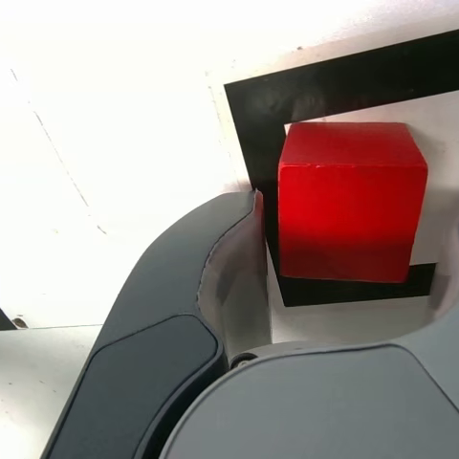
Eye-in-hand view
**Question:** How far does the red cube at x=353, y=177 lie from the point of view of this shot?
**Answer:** roughly 10.4 cm

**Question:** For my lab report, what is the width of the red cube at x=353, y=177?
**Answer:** roughly 4.0 cm

